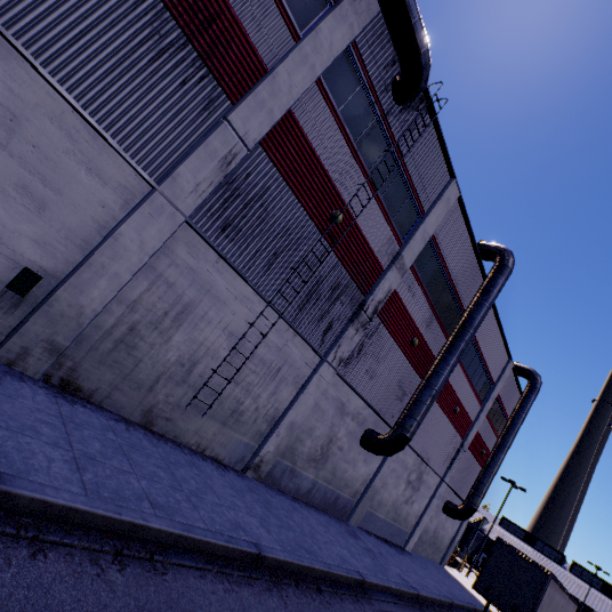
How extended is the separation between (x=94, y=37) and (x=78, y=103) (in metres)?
1.32

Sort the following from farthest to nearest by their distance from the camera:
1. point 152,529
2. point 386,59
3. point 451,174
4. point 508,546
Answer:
point 508,546 > point 451,174 > point 386,59 > point 152,529

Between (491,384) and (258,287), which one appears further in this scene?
(491,384)

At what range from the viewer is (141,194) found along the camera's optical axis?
29.0 ft

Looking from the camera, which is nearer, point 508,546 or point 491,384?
point 508,546

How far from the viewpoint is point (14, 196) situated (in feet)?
24.6

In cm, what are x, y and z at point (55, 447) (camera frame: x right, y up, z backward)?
(-401, -228, -596)

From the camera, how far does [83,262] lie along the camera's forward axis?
8.28 metres

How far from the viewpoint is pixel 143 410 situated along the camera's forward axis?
10.0 m

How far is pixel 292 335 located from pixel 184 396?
13.2 ft

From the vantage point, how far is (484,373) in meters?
24.3

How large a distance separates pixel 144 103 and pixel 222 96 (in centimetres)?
194

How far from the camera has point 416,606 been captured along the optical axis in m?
12.4

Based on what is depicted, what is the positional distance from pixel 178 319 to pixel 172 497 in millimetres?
4572

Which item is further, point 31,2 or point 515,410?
point 515,410

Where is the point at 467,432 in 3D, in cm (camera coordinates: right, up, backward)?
(1123, -876, -2439)

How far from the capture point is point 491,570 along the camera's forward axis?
56.7 ft

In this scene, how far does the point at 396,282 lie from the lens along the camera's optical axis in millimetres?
15308

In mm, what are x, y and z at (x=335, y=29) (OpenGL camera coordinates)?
(870, 7898, -10831)

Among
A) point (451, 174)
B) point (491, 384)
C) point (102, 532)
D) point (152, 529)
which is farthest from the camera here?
point (491, 384)

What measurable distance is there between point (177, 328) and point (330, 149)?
7302 millimetres

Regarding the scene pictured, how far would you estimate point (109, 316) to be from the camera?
8990mm

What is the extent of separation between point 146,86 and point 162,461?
8.46 meters
